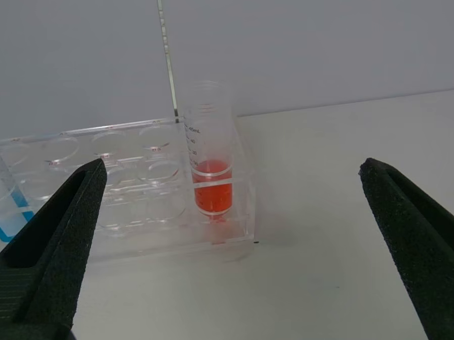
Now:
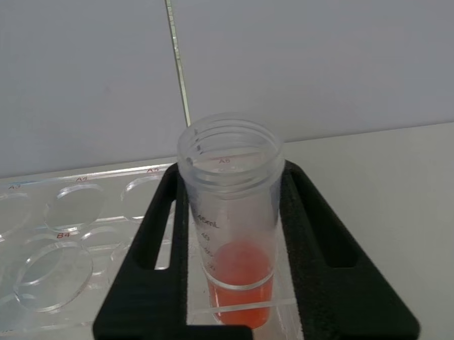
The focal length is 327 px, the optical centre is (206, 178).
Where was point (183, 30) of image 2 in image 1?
[170, 31]
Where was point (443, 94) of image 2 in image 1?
[355, 80]
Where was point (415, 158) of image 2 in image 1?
[338, 126]
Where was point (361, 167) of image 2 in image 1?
[300, 133]
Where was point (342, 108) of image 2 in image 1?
[285, 90]
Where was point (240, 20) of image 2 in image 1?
[210, 26]
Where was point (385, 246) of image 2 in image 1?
[311, 181]
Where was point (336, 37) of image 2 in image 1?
[277, 38]
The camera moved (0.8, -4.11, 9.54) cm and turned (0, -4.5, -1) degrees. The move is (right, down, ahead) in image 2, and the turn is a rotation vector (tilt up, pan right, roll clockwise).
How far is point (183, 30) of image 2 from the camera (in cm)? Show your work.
Same point in image 1: (170, 31)
Lens distortion: small
Without the rotation = (170, 31) rotated by (0, 4.5, 1) degrees = (198, 31)
Disparity in x = 198 - 183 = 15 px
Pixels from centre = 198 - 206 = -8 px
Depth = (focal length * move right - pixels from centre * move ahead) / disparity = (327 * 0.8 - (-8) * 9.54) / 15 = (261.6 - (-76.32)) / 15 = 337.92 / 15 = 22.5 cm
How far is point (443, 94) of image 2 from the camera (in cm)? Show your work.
Same point in image 1: (355, 80)
Lens distortion: small
Without the rotation = (355, 80) rotated by (0, 4.5, 1) degrees = (389, 79)
Disparity in x = 389 - 443 = -54 px
Pixels from centre = 389 - 206 = 183 px
Depth = (focal length * move right - pixels from centre * move ahead) / disparity = (327 * 0.8 - 183 * 9.54) / (-54) = (261.6 - 1745.82) / (-54) = -1484.22 / (-54) = 27.5 cm
